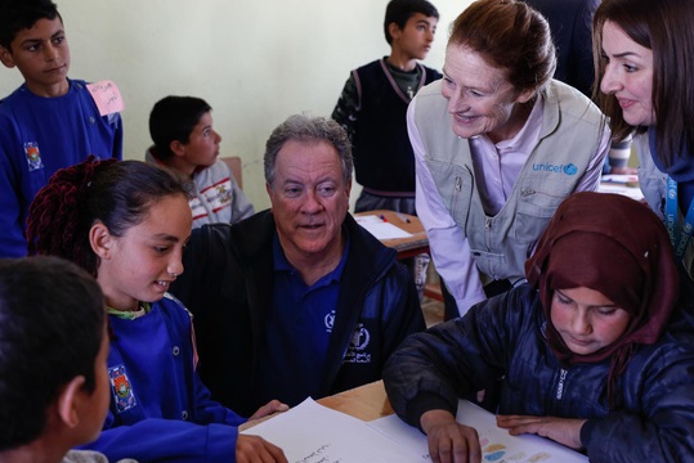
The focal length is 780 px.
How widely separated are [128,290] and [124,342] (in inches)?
4.1

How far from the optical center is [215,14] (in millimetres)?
4205

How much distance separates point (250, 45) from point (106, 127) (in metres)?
1.53

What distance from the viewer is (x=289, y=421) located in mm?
1493

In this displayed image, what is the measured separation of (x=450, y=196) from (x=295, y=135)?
1.63ft

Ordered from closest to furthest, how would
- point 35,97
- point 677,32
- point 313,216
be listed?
point 677,32
point 313,216
point 35,97

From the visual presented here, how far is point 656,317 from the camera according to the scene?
1434 mm

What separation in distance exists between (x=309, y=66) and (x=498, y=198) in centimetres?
279

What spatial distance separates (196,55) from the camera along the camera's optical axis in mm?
4177

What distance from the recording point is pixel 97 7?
12.2 feet

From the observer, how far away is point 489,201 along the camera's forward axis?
2176mm

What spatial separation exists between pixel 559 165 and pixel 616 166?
289 centimetres

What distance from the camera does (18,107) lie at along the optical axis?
282 centimetres

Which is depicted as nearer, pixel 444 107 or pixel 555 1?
pixel 444 107

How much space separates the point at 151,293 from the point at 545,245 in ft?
2.55

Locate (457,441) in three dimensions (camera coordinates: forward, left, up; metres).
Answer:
(1.34, -0.19, -0.36)

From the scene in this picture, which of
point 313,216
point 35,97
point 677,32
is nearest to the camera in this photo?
point 677,32

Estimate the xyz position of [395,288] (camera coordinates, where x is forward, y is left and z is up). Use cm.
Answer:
(197, -12, -15)

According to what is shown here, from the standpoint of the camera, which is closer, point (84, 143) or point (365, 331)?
point (365, 331)

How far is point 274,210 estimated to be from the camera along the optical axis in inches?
77.9

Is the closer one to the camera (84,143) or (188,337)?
(188,337)

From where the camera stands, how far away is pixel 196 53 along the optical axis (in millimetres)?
4173

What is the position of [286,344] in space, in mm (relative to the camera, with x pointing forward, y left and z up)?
(1981, 154, -287)
